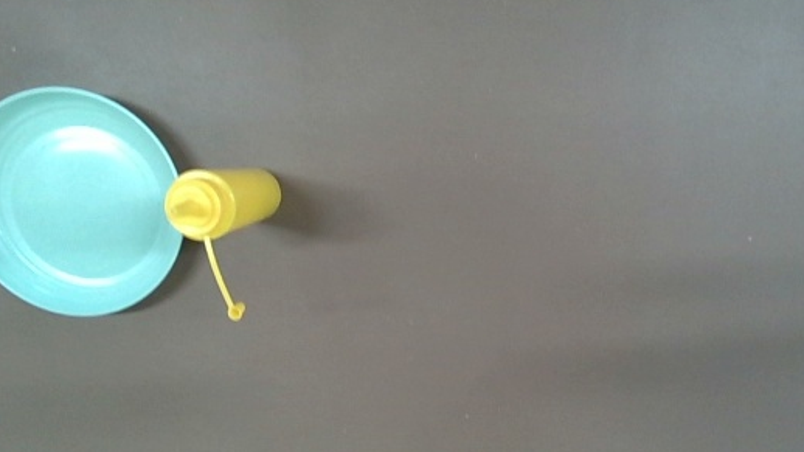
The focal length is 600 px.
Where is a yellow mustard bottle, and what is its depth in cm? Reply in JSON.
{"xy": [221, 199], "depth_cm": 40.2}
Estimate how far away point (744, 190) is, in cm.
54.6
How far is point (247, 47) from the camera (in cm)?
51.6
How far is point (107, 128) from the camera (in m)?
0.52
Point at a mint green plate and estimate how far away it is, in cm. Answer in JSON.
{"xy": [64, 199], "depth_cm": 53.6}
